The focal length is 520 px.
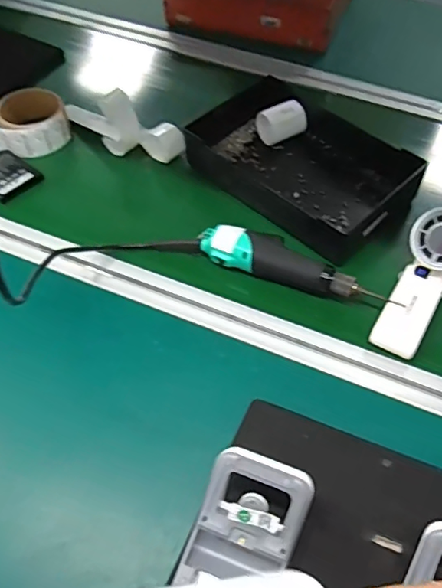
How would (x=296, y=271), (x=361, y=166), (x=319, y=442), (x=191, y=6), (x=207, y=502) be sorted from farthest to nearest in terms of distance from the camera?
(x=191, y=6) > (x=361, y=166) > (x=296, y=271) > (x=319, y=442) > (x=207, y=502)

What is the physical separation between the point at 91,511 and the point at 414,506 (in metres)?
0.434

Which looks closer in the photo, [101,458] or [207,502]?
[207,502]

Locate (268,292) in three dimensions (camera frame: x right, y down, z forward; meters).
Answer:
(0.053, -0.002, 0.583)

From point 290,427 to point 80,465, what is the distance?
358mm

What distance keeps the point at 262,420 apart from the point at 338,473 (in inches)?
3.16

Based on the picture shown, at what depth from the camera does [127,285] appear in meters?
0.600

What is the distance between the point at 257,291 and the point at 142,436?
0.266 m

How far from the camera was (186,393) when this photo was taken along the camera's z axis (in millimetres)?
688

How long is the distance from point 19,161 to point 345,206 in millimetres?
418

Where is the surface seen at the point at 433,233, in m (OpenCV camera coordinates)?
(0.214, -0.061, 0.519)

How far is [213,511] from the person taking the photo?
38.5 centimetres

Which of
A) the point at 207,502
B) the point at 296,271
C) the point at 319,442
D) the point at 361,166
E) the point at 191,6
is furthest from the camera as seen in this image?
the point at 191,6

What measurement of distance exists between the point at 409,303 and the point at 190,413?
324 millimetres

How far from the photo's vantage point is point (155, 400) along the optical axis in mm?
693

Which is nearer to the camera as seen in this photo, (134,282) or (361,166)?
(134,282)

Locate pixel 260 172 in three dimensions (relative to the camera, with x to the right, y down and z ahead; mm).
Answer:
(51, -152, 672)

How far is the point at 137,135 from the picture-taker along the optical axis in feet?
2.309

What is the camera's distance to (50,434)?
0.685 m

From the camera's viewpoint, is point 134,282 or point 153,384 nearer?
point 134,282

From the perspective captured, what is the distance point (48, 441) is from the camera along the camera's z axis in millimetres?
683

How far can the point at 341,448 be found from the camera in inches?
17.42

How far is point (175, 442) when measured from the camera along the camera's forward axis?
692 mm
